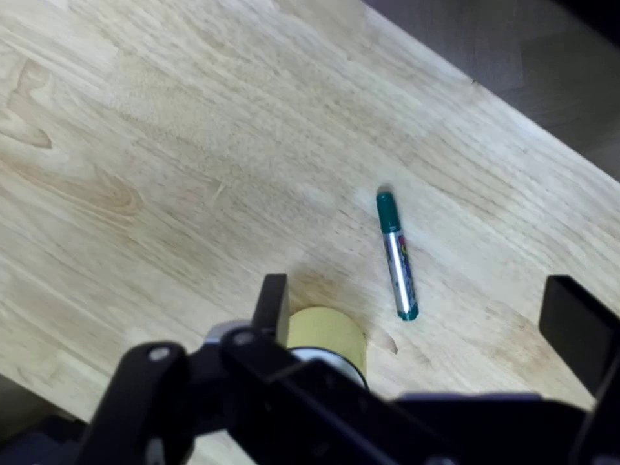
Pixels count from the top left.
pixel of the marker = <400, 255>
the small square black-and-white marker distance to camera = Not visible.
